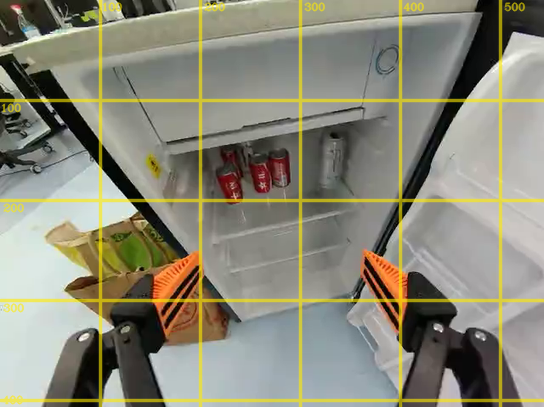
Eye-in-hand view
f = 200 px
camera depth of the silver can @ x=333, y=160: 51.6 cm
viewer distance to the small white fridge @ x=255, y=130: 33.9 cm
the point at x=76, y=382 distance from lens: 8.0 cm
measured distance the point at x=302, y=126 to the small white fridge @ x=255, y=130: 8.1 cm
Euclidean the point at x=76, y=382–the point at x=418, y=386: 14.0 cm
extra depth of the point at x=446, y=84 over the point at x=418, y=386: 16.5 cm
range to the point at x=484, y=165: 22.5 cm
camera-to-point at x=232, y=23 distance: 16.7 cm
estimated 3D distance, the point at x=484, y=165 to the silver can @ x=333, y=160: 31.7 cm
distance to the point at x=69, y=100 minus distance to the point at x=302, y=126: -16.6 cm
